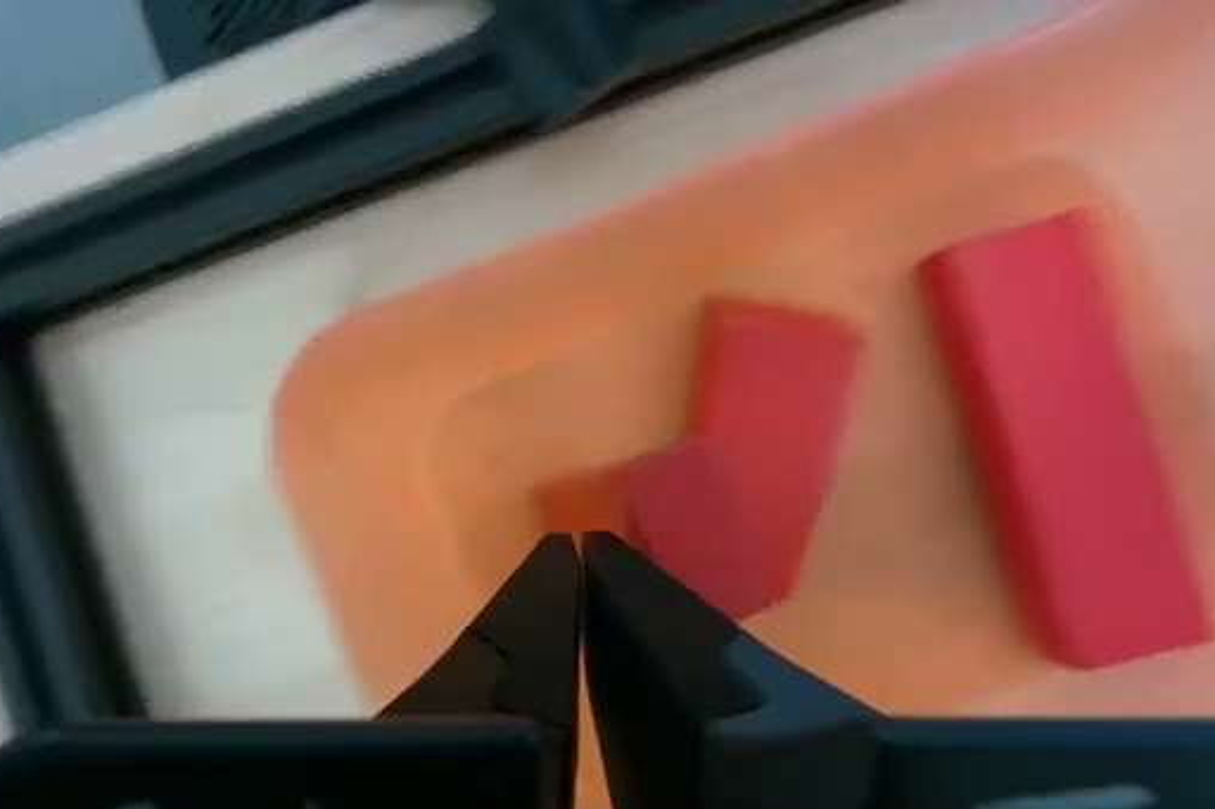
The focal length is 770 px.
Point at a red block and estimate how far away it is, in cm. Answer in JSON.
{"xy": [1061, 442], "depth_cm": 15.4}
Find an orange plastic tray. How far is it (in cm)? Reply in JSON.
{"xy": [499, 380], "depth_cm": 17.9}
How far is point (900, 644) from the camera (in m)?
0.170
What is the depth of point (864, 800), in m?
0.036
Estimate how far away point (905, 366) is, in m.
0.171
